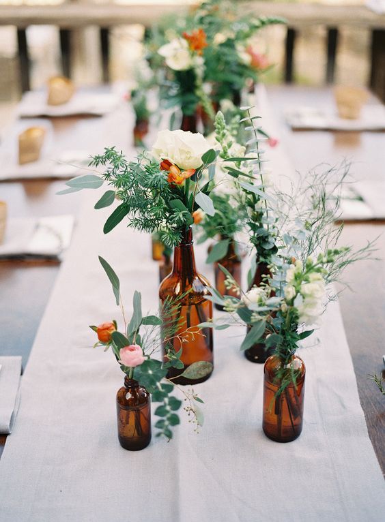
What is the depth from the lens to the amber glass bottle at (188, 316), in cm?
103.4
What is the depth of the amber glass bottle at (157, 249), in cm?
149.3
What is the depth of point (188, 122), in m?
1.970
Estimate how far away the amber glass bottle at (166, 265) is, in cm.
132.2
